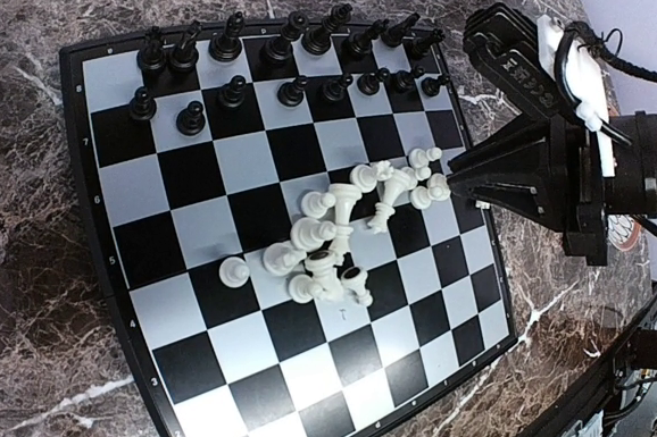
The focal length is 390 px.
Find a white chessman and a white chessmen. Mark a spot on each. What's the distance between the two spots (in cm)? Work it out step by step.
White chessman: pixel (282, 258), depth ≈ 18.6 cm
White chessmen: pixel (234, 272), depth ≈ 19.1 cm
Offset in the image plane ≈ 2.7 cm
Depth offset = 19.1 - 18.6 = 0.5 cm
Straight-line distance = √(offset in the image plane² + depth offset²) = √(2.7² + 0.5²) = 2.7 cm
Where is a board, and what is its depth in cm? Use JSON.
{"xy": [243, 369], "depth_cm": 20.0}
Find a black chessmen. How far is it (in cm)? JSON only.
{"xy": [226, 48], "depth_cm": 19.1}
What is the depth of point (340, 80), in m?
0.215
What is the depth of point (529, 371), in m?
0.351
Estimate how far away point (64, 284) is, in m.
0.168
